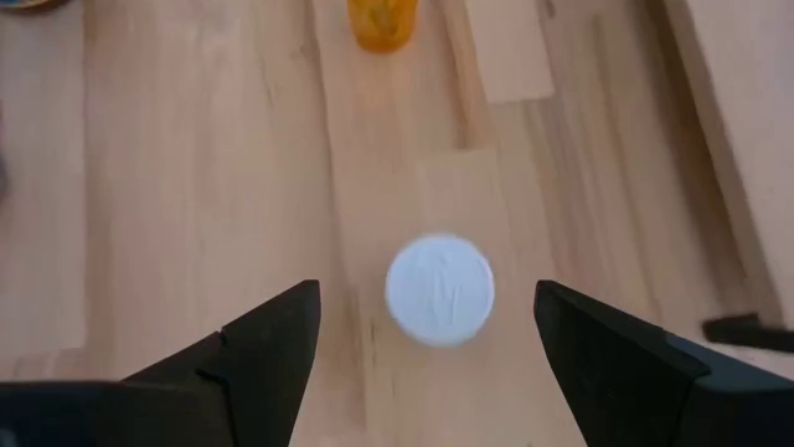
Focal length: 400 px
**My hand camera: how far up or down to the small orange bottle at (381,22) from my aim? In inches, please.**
3.2 in up

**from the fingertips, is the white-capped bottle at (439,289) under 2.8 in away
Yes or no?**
yes

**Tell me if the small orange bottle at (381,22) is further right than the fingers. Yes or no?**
no

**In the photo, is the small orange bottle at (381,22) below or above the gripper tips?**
above

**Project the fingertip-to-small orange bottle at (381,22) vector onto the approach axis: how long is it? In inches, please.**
approximately 5.6 in

